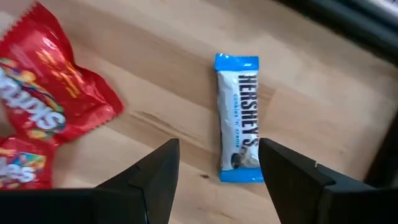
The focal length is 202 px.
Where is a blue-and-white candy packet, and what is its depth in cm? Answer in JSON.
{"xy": [239, 117], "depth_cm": 14.5}
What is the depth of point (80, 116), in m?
0.141
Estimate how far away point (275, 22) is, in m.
0.157
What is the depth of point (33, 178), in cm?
13.8
